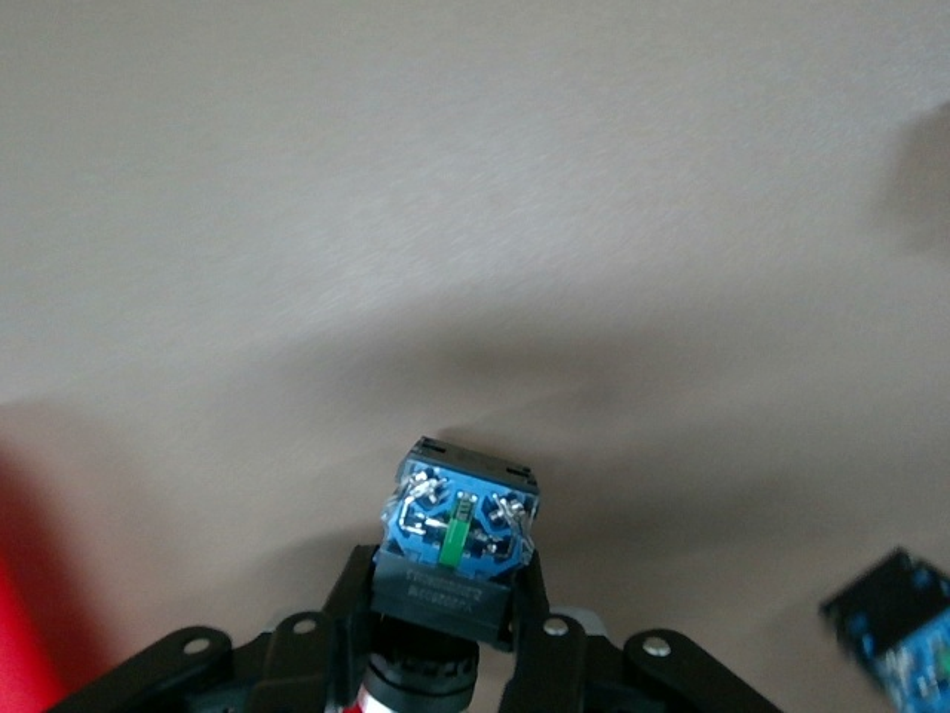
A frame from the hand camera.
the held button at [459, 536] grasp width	3.8 cm.
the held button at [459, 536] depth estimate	14.1 cm.
